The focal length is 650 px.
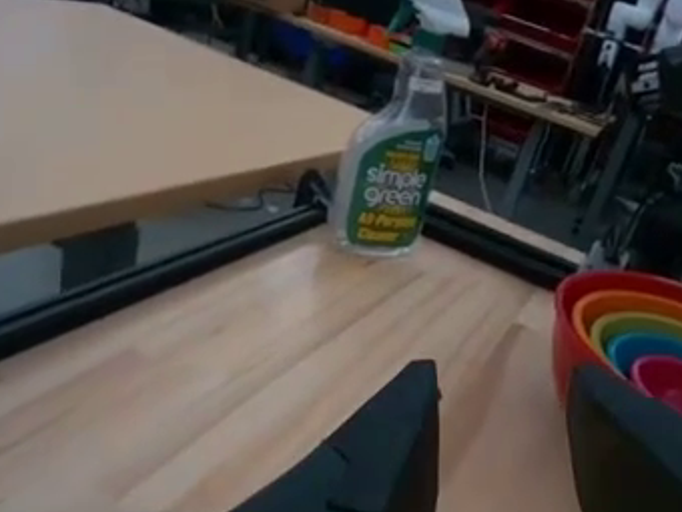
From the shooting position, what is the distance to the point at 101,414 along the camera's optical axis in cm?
41.1

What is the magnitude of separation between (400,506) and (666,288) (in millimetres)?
538

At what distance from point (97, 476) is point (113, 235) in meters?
0.298

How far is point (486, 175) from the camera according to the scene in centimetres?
348.4

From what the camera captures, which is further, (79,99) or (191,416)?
(79,99)

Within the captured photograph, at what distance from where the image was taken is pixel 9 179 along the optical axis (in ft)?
1.916

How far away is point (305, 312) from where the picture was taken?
56.9 cm

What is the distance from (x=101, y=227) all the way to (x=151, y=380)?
19.0 centimetres

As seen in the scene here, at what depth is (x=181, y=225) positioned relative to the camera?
66.9 centimetres

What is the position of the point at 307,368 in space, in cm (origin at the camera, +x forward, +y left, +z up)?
(49.6, 2.3, -8.4)

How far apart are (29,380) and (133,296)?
11.1 cm

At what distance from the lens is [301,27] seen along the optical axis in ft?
9.616

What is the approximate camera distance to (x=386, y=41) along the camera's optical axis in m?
2.853

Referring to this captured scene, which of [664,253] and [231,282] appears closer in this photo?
[231,282]

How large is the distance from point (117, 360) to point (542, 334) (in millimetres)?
387

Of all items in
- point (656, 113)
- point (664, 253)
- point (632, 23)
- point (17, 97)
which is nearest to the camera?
point (656, 113)

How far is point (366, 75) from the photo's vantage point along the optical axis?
10.356ft

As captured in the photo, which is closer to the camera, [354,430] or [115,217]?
[354,430]

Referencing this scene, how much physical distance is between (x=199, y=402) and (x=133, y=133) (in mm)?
408

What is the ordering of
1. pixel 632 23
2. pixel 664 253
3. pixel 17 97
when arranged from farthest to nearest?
1. pixel 632 23
2. pixel 17 97
3. pixel 664 253

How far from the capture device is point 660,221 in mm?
640

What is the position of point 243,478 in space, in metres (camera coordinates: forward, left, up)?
(0.385, 0.055, -0.129)

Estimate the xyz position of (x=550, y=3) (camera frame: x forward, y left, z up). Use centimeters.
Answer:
(355.2, -117.6, 142.4)
